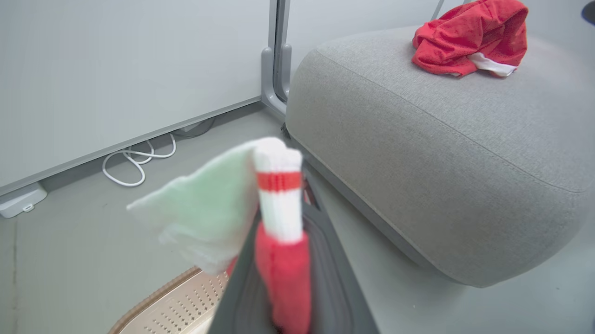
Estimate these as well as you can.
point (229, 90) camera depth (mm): 694
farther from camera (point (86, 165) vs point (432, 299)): point (86, 165)
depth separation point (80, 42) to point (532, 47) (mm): 177
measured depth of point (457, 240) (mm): 335
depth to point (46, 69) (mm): 393
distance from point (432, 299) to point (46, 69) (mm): 876
